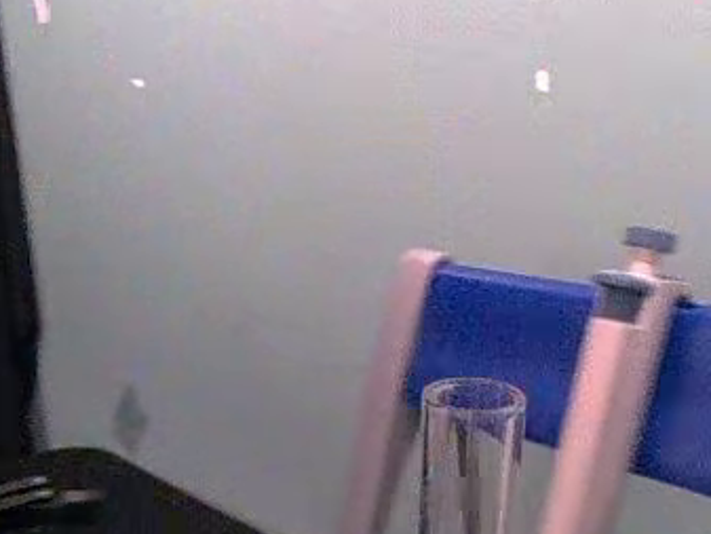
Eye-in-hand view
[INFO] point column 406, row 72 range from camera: 54 cm
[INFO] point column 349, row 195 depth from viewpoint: 59 cm
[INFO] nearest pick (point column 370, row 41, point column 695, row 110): point column 695, row 110
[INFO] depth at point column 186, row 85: 72 cm
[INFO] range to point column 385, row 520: 39 cm
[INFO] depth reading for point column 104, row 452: 89 cm
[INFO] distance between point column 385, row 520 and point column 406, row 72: 29 cm
